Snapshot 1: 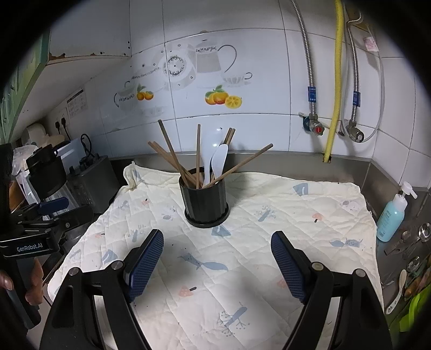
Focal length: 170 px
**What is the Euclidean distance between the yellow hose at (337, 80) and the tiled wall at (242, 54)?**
248 millimeters.

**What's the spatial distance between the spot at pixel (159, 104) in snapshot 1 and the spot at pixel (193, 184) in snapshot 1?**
273 millimeters.

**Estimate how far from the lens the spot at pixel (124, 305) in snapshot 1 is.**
46 millimeters.

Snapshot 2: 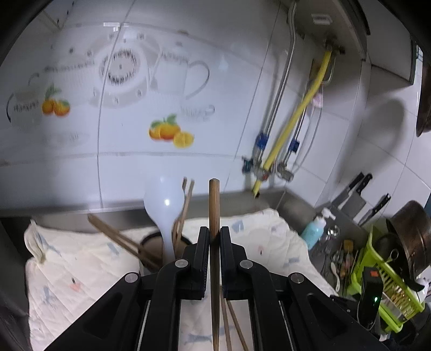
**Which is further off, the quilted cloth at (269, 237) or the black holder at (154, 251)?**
The quilted cloth.

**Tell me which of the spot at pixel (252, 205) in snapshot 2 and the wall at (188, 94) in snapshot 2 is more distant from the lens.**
The spot at pixel (252, 205) in snapshot 2.

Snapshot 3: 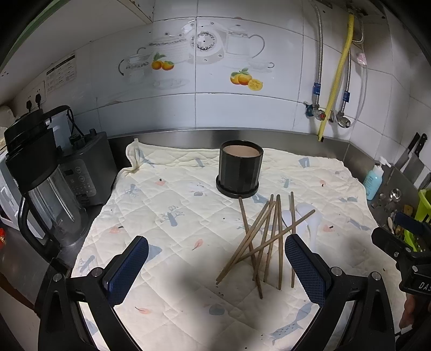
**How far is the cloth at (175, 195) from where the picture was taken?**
403 millimeters.

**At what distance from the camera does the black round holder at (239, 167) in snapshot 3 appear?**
354 millimeters.

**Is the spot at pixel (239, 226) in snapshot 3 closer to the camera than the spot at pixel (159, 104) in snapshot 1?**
Yes.

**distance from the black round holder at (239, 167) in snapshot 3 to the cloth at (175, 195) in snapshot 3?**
170 millimeters.

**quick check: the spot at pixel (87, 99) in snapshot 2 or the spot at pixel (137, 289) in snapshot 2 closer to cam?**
The spot at pixel (137, 289) in snapshot 2.

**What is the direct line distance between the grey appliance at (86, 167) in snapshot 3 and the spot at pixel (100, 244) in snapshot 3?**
175 millimeters.

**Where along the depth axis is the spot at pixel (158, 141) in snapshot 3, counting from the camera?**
471 millimeters.

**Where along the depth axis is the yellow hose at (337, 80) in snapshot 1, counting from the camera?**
260 millimeters.

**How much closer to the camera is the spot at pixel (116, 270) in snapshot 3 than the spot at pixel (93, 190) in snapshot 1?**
356 millimeters.

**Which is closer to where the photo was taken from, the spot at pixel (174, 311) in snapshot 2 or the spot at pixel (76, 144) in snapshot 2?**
The spot at pixel (174, 311) in snapshot 2.

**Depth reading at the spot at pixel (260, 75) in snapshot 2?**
332 millimeters.

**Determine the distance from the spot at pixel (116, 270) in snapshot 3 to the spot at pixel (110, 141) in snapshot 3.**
509 millimeters.

